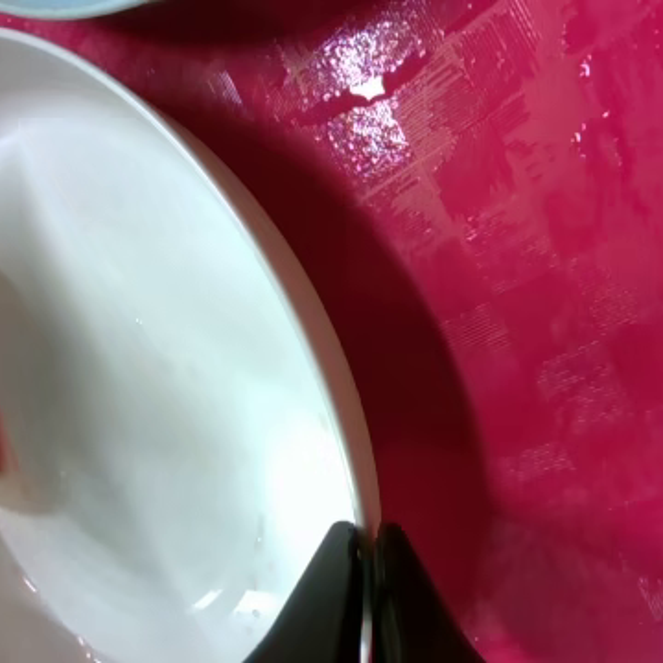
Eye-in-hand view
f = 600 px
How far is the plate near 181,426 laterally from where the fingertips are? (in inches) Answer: Left by 1.6 inches
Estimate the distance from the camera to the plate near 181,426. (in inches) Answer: Approximately 5.2 inches
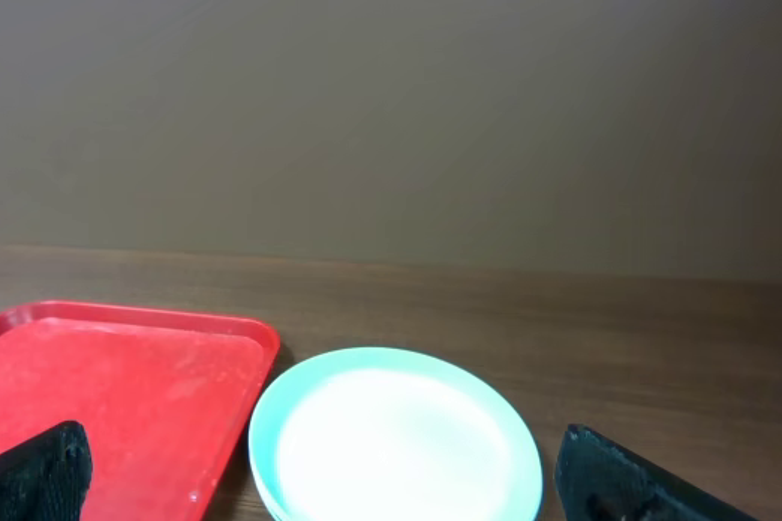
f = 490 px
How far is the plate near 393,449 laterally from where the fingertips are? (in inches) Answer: Right by 1.8 inches
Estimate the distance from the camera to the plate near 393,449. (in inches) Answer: Approximately 12.8 inches
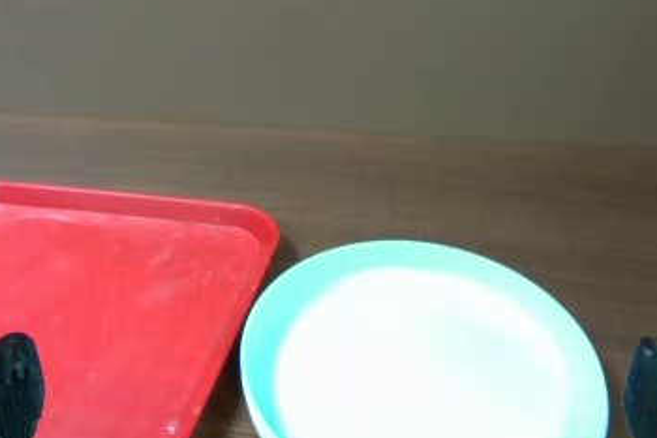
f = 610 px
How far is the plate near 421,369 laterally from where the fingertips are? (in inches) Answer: Right by 1.8 inches
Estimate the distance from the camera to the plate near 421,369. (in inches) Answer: Approximately 12.9 inches
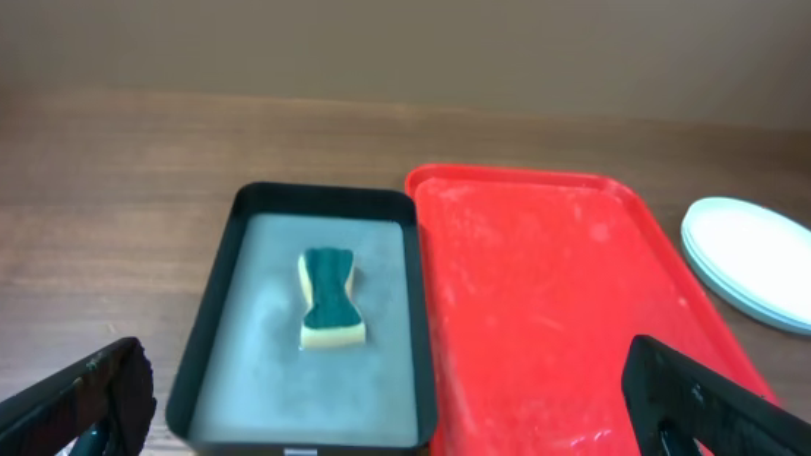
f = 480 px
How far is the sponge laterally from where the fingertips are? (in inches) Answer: Left by 1.8 inches
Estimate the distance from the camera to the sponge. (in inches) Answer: Approximately 15.4 inches
